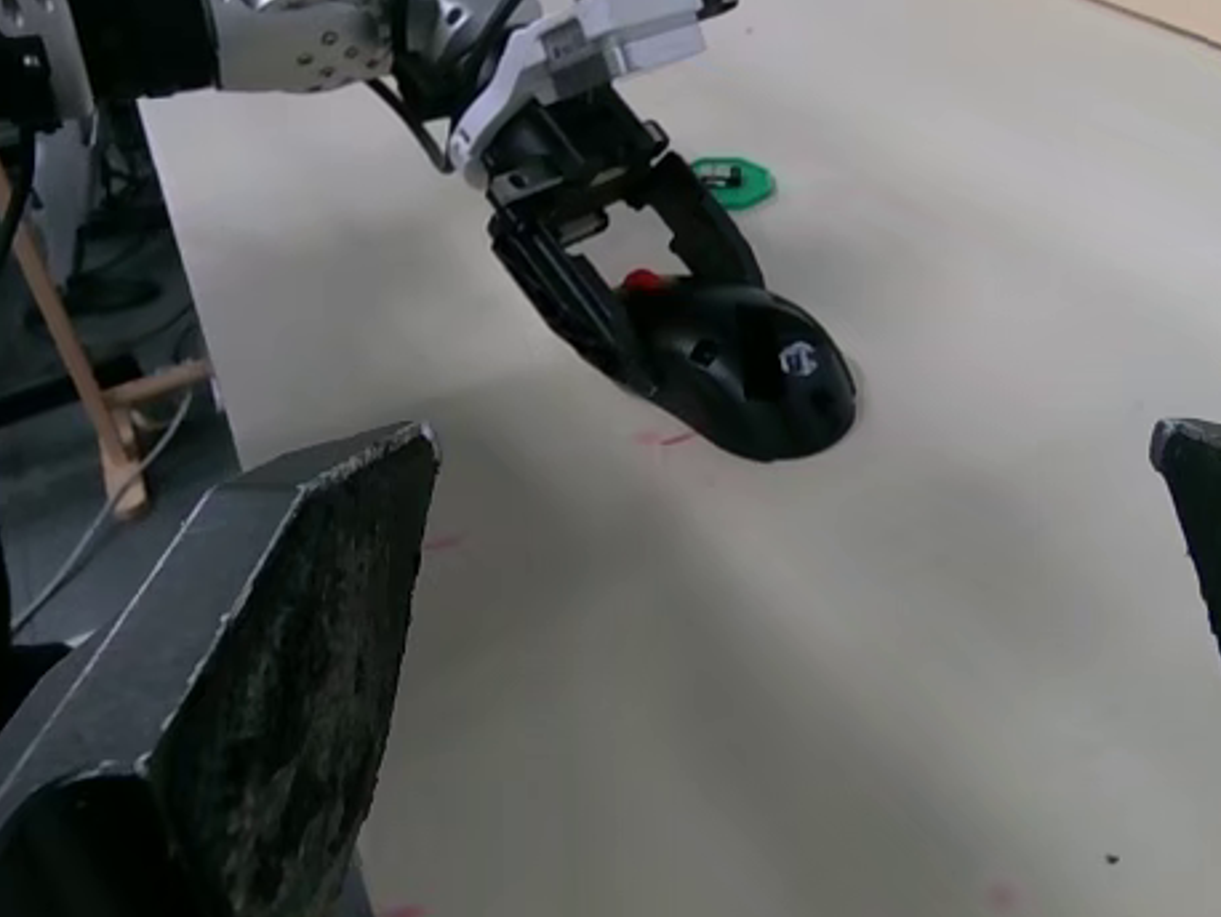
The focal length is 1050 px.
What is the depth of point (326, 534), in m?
0.074
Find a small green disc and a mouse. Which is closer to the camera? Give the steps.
Small green disc: at (739, 185), depth: about 48.3 cm
Mouse: at (753, 371), depth: about 34.3 cm
Compare the depths: 34.3 < 48.3
Answer: mouse
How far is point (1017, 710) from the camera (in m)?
0.261
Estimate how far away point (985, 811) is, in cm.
24.0
